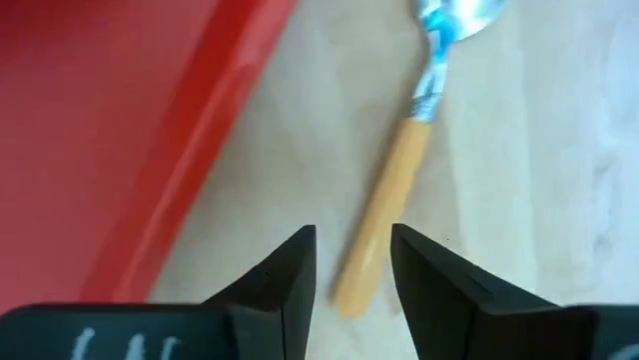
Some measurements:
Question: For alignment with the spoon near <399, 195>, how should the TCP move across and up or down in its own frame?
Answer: 0.9 in to the right, 0.0 in up

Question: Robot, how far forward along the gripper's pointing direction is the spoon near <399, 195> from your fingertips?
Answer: 1.3 in

